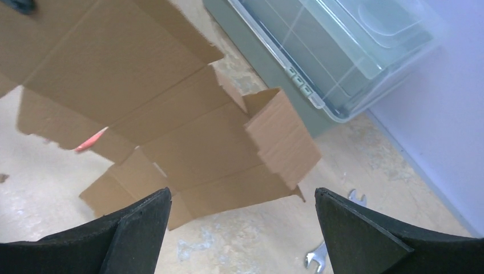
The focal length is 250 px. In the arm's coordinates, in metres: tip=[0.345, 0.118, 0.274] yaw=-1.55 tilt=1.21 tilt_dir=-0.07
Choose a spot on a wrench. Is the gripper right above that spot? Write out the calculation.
Wrench: pixel (317, 256)
Where the gripper would land: (205, 220)
Error right in the picture ~ 0.182 m
Error up in the picture ~ -0.055 m
Picture right, in the arm's axes = (cos(yaw), sin(yaw)) = (cos(-1.55), sin(-1.55)) = (0.021, -1.000)
Picture up, in the arm's axes = (-sin(yaw), cos(yaw)) = (1.000, 0.021)
Move = error right * picture right + error up * picture up = 0.182 * (0.021, -1.000) + (-0.055) * (1.000, 0.021) = (-0.051, -0.183) m
Target = tip + move = (0.345, 0.118) + (-0.051, -0.183) = (0.294, -0.065) m
Length of the move = sqrt((-0.051)**2 + (-0.183)**2) = 0.190 m
Lined up (within 0.02 m)? 0.190 >= 0.02, so no
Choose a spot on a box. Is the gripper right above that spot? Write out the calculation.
Box: pixel (108, 59)
Where the gripper would land: (205, 220)
Error right in the picture ~ -0.108 m
Error up in the picture ~ 0.110 m
Picture right, in the arm's axes = (cos(yaw), sin(yaw)) = (cos(-1.55), sin(-1.55)) = (0.021, -1.000)
Picture up, in the arm's axes = (-sin(yaw), cos(yaw)) = (1.000, 0.021)
Move = error right * picture right + error up * picture up = -0.108 * (0.021, -1.000) + 0.110 * (1.000, 0.021) = (0.108, 0.110) m
Target = tip + move = (0.345, 0.118) + (0.108, 0.110) = (0.453, 0.228) m
Length of the move = sqrt(0.108**2 + 0.110**2) = 0.154 m
Lined up (within 0.02 m)? 0.154 >= 0.02, so no
